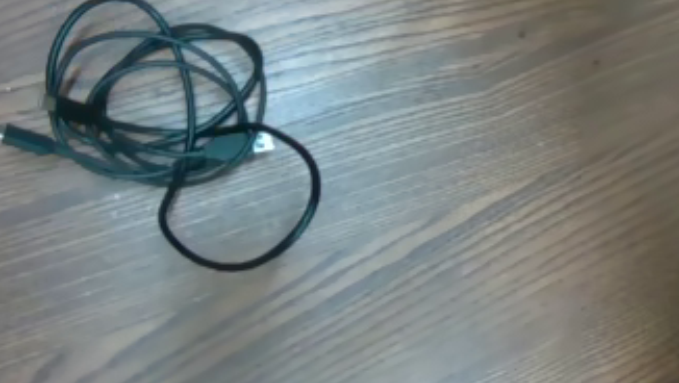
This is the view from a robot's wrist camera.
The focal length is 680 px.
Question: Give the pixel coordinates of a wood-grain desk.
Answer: (615, 148)

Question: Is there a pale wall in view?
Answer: no

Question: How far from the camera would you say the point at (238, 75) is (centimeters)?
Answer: approximately 45.8 cm

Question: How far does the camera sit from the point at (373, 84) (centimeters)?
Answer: approximately 46.8 cm

